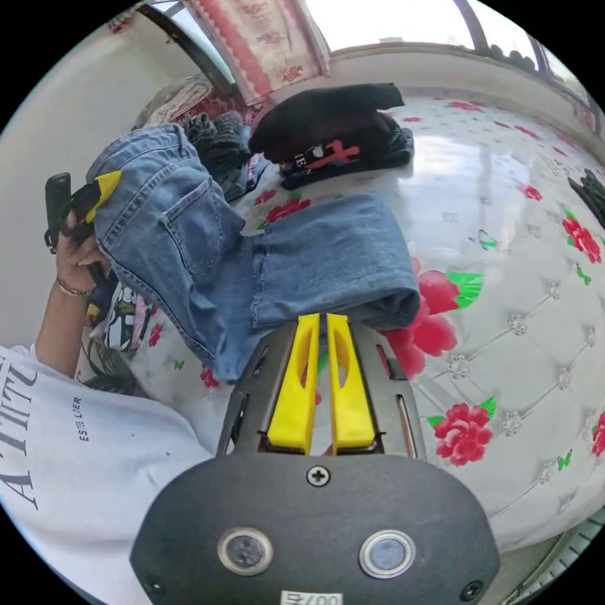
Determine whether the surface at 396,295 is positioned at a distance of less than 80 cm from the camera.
yes
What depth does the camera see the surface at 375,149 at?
56.6 cm from the camera.
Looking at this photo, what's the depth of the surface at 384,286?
The surface at 384,286 sits about 30.3 cm away.
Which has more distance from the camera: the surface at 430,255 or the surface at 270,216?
My answer is the surface at 270,216.
